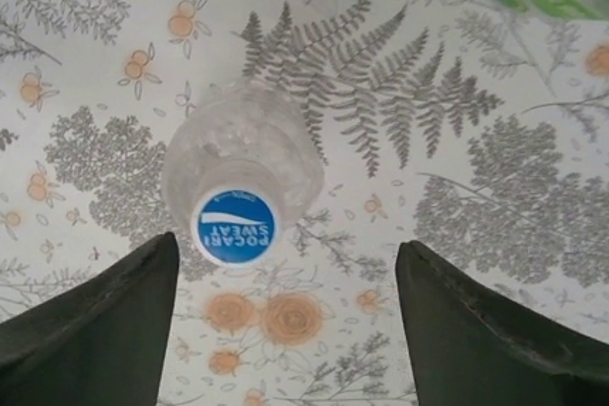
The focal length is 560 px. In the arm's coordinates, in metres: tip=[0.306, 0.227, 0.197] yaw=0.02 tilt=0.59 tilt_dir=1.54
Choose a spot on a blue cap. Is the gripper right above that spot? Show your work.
Blue cap: at (234, 225)
Where the gripper would land: (284, 213)
Gap right in the picture ~ -0.015 m
Gap up in the picture ~ -0.004 m
Picture right, in the arm's axes = (cos(yaw), sin(yaw)) = (cos(0.02), sin(0.02)) = (1.000, 0.020)
Picture up, in the arm's axes = (-sin(yaw), cos(yaw)) = (-0.020, 1.000)
Move = gap right * picture right + gap up * picture up = -0.015 * (1.000, 0.020) + (-0.004) * (-0.020, 1.000) = (-0.015, -0.004) m
Goal = tip + move = (0.306, 0.227) + (-0.015, -0.004) = (0.291, 0.223) m
Distance to move = sqrt((-0.015)**2 + (-0.004)**2) = 0.016 m
Lined up (within 0.02 m)? 0.016 < 0.02, so yes
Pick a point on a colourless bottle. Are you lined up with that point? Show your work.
Colourless bottle: at (240, 156)
Where the gripper would land: (284, 213)
Gap right in the picture ~ -0.015 m
Gap up in the picture ~ 0.011 m
Picture right, in the arm's axes = (cos(yaw), sin(yaw)) = (cos(0.02), sin(0.02)) = (1.000, 0.020)
Picture up, in the arm's axes = (-sin(yaw), cos(yaw)) = (-0.020, 1.000)
Move = gap right * picture right + gap up * picture up = -0.015 * (1.000, 0.020) + 0.011 * (-0.020, 1.000) = (-0.015, 0.011) m
Goal = tip + move = (0.306, 0.227) + (-0.015, 0.011) = (0.291, 0.238) m
Distance to move = sqrt((-0.015)**2 + 0.011**2) = 0.019 m
Lined up (within 0.02 m)? 0.019 < 0.02, so yes
